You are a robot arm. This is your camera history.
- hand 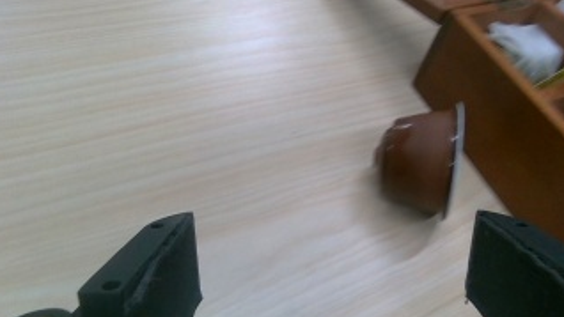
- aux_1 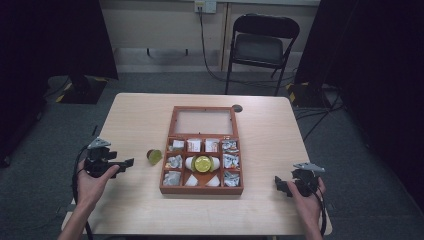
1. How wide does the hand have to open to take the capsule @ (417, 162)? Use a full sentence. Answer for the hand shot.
Edge to edge, the capsule @ (417, 162) spans 0.036 m.
